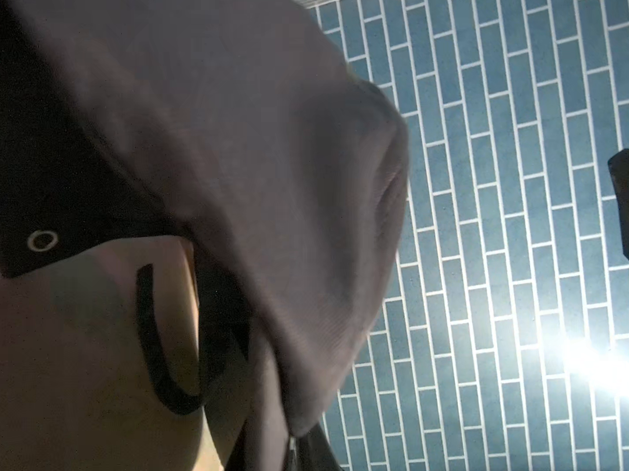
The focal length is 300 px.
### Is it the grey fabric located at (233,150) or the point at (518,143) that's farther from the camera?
the point at (518,143)

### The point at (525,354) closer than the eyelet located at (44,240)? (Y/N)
N

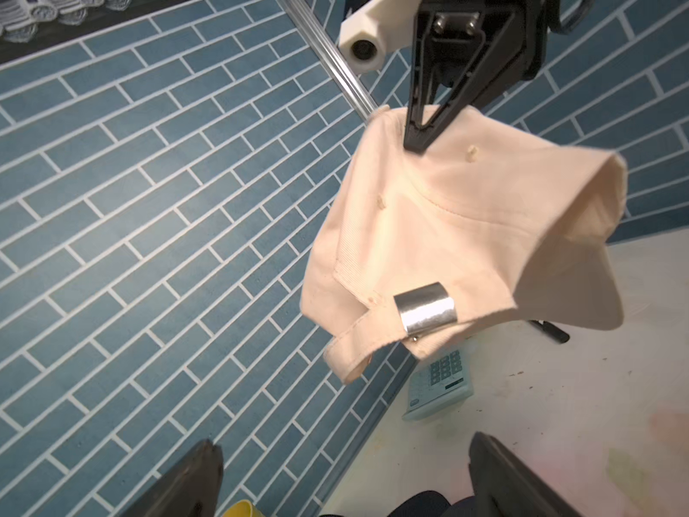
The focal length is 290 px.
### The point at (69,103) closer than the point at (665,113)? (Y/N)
N

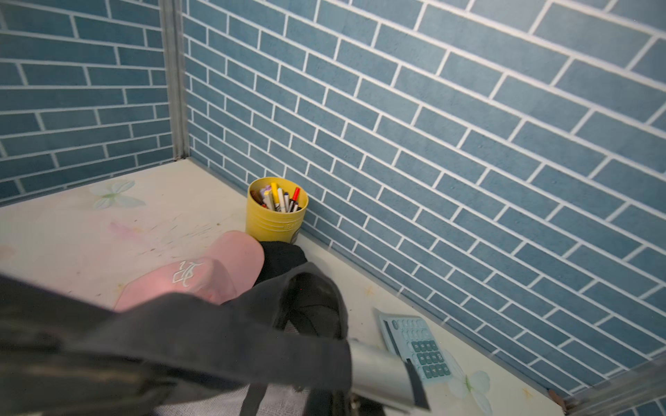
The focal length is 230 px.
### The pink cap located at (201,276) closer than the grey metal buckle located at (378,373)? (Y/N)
N

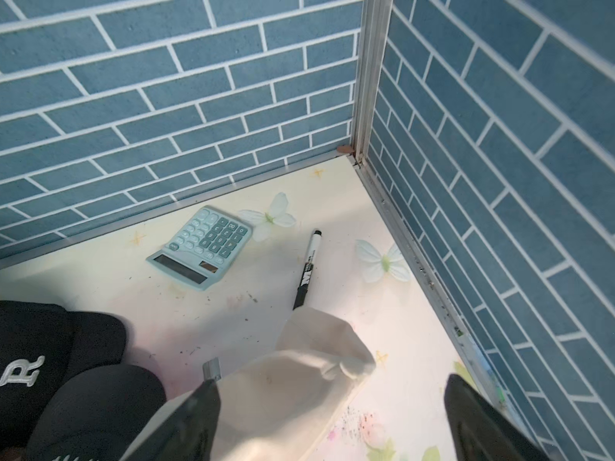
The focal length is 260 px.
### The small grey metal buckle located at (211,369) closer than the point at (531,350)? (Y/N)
N

